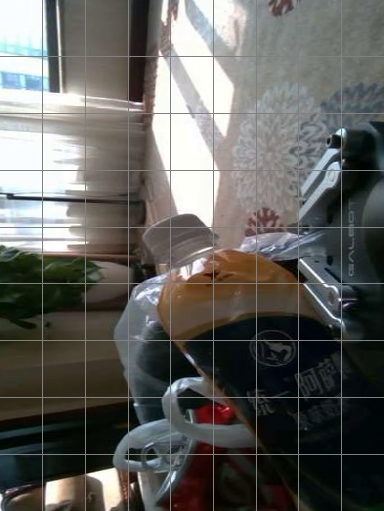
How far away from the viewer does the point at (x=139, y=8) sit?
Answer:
6.8 feet
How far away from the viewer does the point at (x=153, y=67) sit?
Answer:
6.6 feet
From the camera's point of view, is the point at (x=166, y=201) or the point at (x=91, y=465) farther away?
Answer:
the point at (x=91, y=465)
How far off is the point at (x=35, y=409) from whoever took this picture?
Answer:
6.4 feet
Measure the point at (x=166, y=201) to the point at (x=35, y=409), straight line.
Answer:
5.2 feet
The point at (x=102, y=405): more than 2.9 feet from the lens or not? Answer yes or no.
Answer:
yes
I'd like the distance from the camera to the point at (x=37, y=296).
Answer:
6.0 feet
